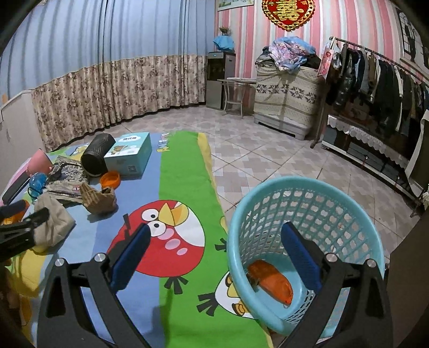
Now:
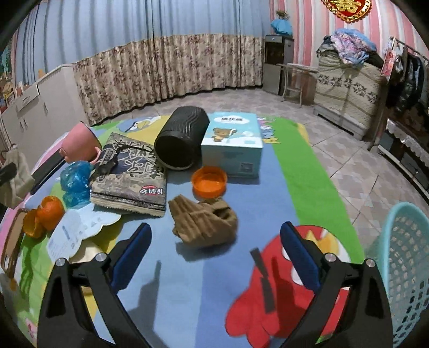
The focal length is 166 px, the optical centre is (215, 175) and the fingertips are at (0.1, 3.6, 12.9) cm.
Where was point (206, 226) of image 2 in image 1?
[94, 197]
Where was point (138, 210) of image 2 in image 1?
[71, 199]
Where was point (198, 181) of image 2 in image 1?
[104, 181]
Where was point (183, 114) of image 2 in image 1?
[98, 140]
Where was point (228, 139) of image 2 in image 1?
[119, 152]
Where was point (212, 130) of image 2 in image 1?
[113, 147]
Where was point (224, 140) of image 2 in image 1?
[117, 153]
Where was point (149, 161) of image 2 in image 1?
[79, 172]
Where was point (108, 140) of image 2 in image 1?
[56, 160]
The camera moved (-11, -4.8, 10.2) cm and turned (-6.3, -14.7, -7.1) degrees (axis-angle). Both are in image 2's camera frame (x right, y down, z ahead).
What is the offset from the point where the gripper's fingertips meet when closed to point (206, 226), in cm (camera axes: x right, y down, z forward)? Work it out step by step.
Match in image 1: (94, 197)
Lens distortion: noticeable, but triangulation still works here
Corrected for the turn = (94, 197) rotated by (6.3, 14.7, 7.1) degrees = (150, 166)
Parallax in y = 166 - 226 = -60 px
Pixels from centre = 166 - 175 = -9 px
Depth = (focal length * move down - pixels from centre * move ahead) / parallax = (166 * (-4.8) - (-9) * 10.2) / (-60) = (-796.8 - (-91.8)) / (-60) = -705 / (-60) = 11.8 cm
Right of the camera = (x - centre x) * depth / focal length = (206 - 215) * 11.8 / 166 = -0.6 cm
Down from the camera = (y - centre y) * depth / focal length = (226 - 175) * 11.8 / 166 = 3.6 cm
Offset = (right, down, depth) - fingertips = (-0.6, 3.6, 11.8) - (0.1, 3.6, 12.9) = (-0.7, 0.0, -1.1) cm
If I closed now, would that point be between the fingertips? yes
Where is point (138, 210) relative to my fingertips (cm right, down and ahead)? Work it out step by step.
Match in image 1: (71, 199)
Lens distortion: noticeable, but triangulation still works here
Corrected for the turn = (71, 199) rotated by (6.3, 14.7, 7.1) degrees = (133, 166)
Parallax in y = 166 - 210 = -44 px
Pixels from centre = 166 - 175 = -9 px
Depth = (focal length * move down - pixels from centre * move ahead) / parallax = (166 * (-4.8) - (-9) * 10.2) / (-44) = (-796.8 - (-91.8)) / (-44) = -705 / (-44) = 16.0 cm
Right of the camera ~ -8.2 cm
Down from the camera ~ 3.7 cm
Offset = (right, down, depth) - fingertips = (-8.2, 3.7, 16.0) - (0.1, 3.6, 12.9) = (-8.3, 0.1, 3.1) cm
If I closed now, would that point be between the fingertips? no
